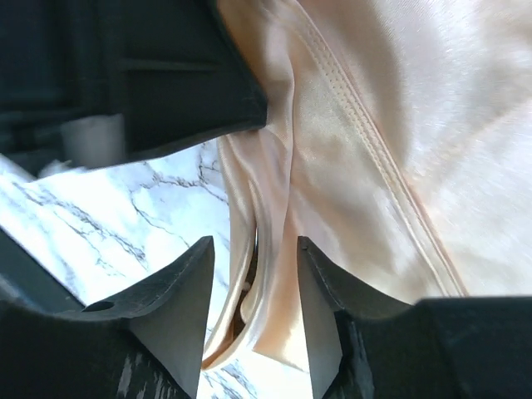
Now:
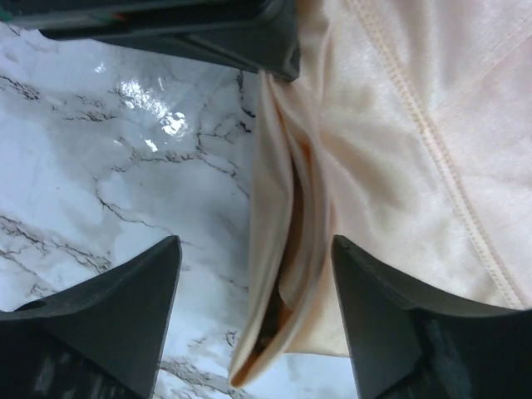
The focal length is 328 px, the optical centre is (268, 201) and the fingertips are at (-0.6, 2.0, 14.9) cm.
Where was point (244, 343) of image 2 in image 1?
[215, 334]
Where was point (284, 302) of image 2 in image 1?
[242, 317]
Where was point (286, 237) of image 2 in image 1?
[250, 258]
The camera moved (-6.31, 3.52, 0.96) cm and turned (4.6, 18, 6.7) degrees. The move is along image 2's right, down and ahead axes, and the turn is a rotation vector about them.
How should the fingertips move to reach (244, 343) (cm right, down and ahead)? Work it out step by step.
In image 1: (215, 334)
Lens distortion: small
With the camera's turn undone = (215, 334) rotated by (-4.6, -18, -6.7) degrees = (116, 394)
Disparity in x = 116 − 244 = -128 px
Pixels from centre = 116 − 268 = -152 px
Depth = (focal length × move right − pixels from centre × move ahead) ÷ disparity = (328 × (-6.31) − (-152) × 0.96) ÷ (-128) = (-2069.68 − (-145.92)) ÷ (-128) = -1923.76 ÷ (-128) = 15.0 cm
Right of the camera = (x − centre x) × depth ÷ focal length = (244 − 268) × 15.0 ÷ 328 = -1.1 cm
Down from the camera = (y − centre y) × depth ÷ focal length = (343 − 201) × 15.0 ÷ 328 = 6.5 cm
Offset = (right, down, depth) − fingertips = (-1.1, 6.5, 15.0) − (-0.6, 2.0, 14.9) = (-0.5, 4.5, 0.1) cm
Between the fingers? no
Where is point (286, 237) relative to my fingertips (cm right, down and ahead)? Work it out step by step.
In image 1: (250, 258)
Lens distortion: small
With the camera's turn undone = (250, 258) rotated by (-4.6, -18, -6.7) degrees = (149, 299)
Disparity in x = 149 − 286 = -137 px
Pixels from centre = 149 − 268 = -119 px
Depth = (focal length × move right − pixels from centre × move ahead) ÷ disparity = (328 × (-6.31) − (-119) × 0.96) ÷ (-137) = (-2069.68 − (-114.24)) ÷ (-137) = -1955.44 ÷ (-137) = 14.3 cm
Right of the camera = (x − centre x) × depth ÷ focal length = (286 − 268) × 14.3 ÷ 328 = 0.8 cm
Down from the camera = (y − centre y) × depth ÷ focal length = (237 − 201) × 14.3 ÷ 328 = 1.6 cm
Offset = (right, down, depth) − fingertips = (0.8, 1.6, 14.3) − (-0.6, 2.0, 14.9) = (1.4, -0.4, -0.6) cm
Between the fingers? yes
